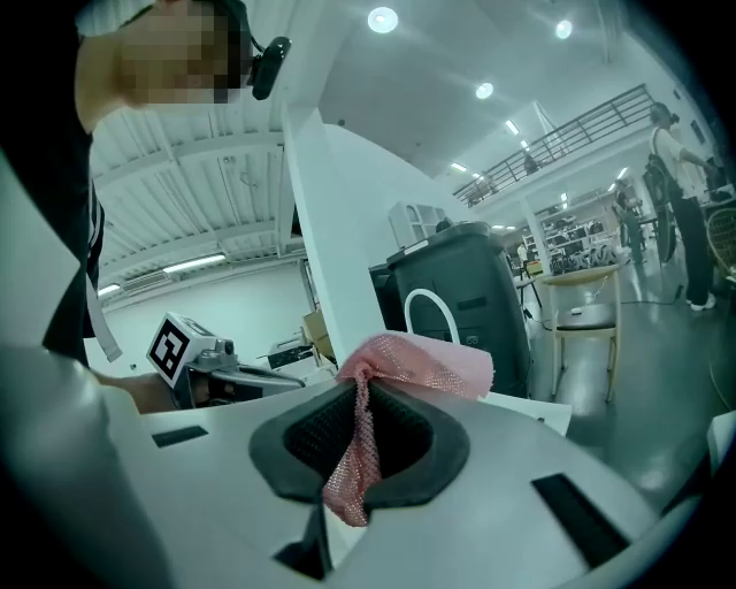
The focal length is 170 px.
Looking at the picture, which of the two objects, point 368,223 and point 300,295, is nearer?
point 368,223

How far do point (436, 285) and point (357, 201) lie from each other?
1.838 m

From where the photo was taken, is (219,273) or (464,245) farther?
(219,273)

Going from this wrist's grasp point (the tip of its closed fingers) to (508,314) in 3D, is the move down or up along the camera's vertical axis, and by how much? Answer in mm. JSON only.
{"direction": "down", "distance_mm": 45}

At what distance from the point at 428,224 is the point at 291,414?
264.7 cm

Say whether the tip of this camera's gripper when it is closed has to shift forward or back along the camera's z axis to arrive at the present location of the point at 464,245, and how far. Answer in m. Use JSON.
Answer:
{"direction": "forward", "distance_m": 0.564}

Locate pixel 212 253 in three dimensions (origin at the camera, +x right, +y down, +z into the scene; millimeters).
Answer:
(-2716, -662, 2418)

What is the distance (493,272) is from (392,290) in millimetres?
731

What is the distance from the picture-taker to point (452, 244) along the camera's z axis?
700 mm

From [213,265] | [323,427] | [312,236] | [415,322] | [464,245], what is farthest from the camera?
[213,265]

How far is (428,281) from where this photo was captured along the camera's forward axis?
81.2cm

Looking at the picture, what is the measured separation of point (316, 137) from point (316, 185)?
1.430 ft

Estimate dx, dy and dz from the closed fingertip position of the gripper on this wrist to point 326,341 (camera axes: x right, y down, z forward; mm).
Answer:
(-425, 476, 1669)

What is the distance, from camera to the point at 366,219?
2.157 metres

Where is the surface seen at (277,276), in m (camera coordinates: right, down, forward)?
(-1.974, -0.325, 3.595)

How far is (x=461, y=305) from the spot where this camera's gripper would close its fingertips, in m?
0.738

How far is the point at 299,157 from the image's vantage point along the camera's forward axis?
32.13 inches

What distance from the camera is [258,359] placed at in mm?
3132

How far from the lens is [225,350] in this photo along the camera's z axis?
187 millimetres

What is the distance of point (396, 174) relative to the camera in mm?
2606

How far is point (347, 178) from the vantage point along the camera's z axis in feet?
7.038

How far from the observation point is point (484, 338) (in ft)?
2.140

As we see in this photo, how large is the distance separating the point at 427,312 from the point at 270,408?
0.862 metres

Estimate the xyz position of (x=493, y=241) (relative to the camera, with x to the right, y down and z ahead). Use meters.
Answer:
(0.565, -0.224, 0.655)

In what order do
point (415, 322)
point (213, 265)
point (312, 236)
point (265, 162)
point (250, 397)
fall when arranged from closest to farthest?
point (250, 397) < point (312, 236) < point (415, 322) < point (265, 162) < point (213, 265)

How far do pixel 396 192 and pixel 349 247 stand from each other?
217.7cm

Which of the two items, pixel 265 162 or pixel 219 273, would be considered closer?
pixel 265 162
